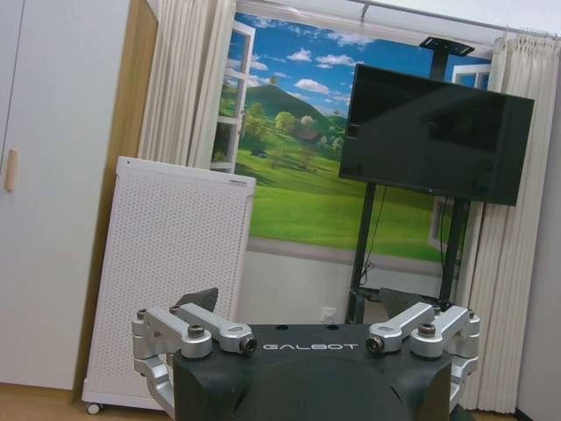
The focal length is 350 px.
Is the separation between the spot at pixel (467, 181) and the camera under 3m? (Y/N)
Y
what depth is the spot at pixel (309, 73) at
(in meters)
Judging by eye, the spot at pixel (309, 73) is 1.9m from the camera.
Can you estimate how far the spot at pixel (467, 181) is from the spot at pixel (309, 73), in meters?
The spot at pixel (309, 73) and the spot at pixel (467, 181) are 1.0m apart.
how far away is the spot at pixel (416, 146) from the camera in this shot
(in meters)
The depth at the spot at pixel (416, 146) is 1.7m.
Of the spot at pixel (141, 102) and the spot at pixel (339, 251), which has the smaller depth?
In this photo, of the spot at pixel (141, 102) and the spot at pixel (339, 251), the one closer to the camera is the spot at pixel (141, 102).
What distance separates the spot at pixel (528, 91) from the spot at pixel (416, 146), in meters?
Measured in 3D, the distance from the spot at pixel (528, 91) to the spot at pixel (416, 146) is 0.8m.
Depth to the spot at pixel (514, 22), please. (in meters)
Seen from the camera, the spot at pixel (514, 22) lies at a depth of 1.9m.
